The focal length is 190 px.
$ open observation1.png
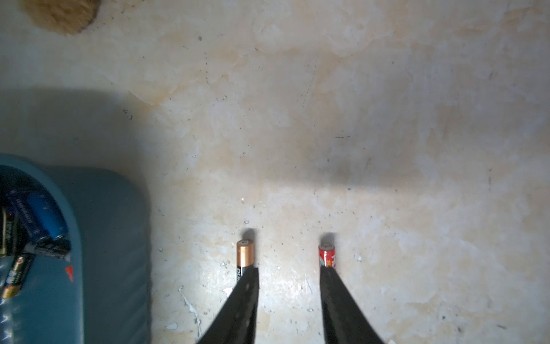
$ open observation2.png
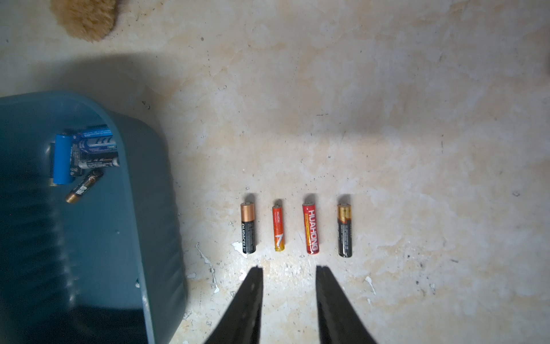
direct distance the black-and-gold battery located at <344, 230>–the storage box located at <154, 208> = 0.181 metres.
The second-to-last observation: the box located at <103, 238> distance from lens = 0.119 metres.
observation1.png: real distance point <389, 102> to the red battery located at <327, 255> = 0.127 metres.
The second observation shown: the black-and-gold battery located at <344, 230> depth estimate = 0.191 metres.
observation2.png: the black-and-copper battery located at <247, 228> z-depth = 0.196 metres.
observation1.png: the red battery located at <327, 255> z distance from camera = 0.156 metres.
